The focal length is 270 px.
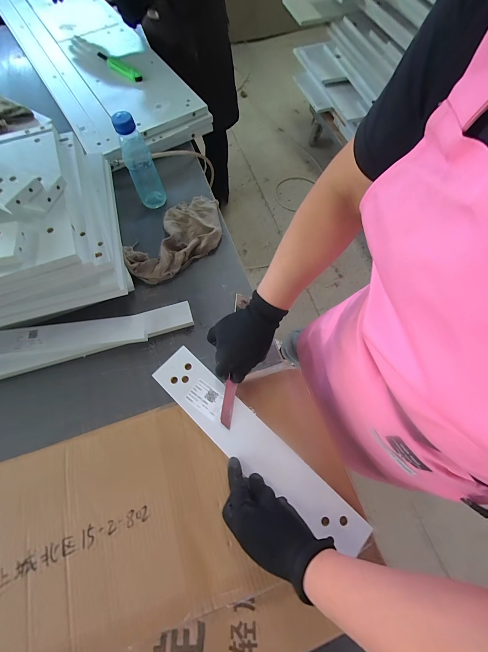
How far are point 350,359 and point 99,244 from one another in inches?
18.03

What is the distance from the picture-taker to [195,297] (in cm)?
56.7

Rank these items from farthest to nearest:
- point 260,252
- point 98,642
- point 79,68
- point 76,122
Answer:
point 260,252 > point 79,68 > point 76,122 > point 98,642

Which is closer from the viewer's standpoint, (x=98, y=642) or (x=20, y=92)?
(x=98, y=642)

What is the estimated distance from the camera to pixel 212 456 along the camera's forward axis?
1.338 ft

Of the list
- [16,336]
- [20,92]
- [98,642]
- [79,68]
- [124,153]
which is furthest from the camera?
[20,92]

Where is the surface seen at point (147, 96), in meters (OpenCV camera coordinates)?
(-0.267, -0.634, 0.738)

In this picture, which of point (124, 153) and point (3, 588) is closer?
point (3, 588)

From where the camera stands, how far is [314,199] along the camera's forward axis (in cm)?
31.7

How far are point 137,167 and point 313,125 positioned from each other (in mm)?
1449

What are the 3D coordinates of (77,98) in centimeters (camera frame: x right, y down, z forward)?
(-45.3, -61.7, 72.6)

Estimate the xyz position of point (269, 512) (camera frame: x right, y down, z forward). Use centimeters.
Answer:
(3.0, 21.9, 31.4)

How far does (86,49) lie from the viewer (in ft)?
2.820

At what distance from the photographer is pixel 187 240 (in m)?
0.616

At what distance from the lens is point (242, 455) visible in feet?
1.264

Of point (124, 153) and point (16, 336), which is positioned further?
point (124, 153)

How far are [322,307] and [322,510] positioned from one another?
487mm

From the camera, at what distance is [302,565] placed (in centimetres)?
26.4

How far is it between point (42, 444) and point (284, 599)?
1.420ft

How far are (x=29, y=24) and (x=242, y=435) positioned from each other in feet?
4.657

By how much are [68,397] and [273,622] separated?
458 millimetres

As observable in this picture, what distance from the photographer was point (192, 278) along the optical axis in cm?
58.7

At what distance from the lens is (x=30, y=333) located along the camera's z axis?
499 mm
